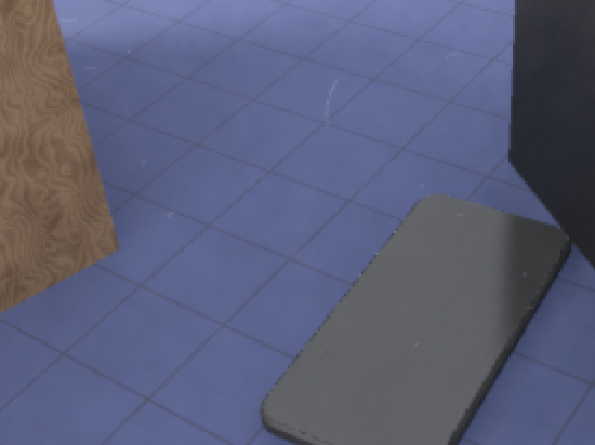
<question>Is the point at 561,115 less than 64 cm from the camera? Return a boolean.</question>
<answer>true</answer>
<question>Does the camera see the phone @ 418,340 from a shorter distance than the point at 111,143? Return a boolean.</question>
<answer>true</answer>
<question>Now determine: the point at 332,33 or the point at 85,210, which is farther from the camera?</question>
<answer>The point at 332,33, by depth.</answer>
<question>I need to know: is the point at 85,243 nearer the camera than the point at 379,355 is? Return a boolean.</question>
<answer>false</answer>
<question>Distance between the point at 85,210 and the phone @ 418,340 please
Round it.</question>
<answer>~16 cm</answer>
